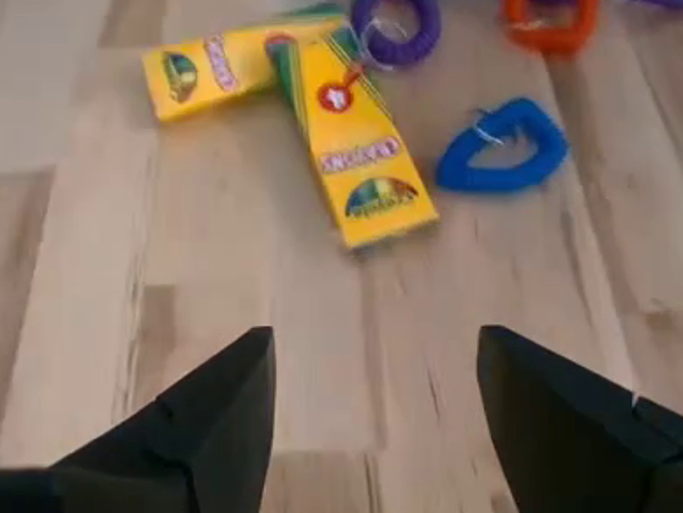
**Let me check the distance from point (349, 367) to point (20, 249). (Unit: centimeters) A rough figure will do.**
It's about 14 cm.

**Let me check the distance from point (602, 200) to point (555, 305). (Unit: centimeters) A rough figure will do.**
It's about 5 cm.

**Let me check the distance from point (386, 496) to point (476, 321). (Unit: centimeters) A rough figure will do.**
It's about 7 cm.

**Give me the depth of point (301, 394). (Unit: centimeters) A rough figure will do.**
Somewhere near 20 cm.

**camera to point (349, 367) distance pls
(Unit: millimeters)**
Around 204 mm.

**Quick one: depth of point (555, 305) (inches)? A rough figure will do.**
The depth is 8 in.

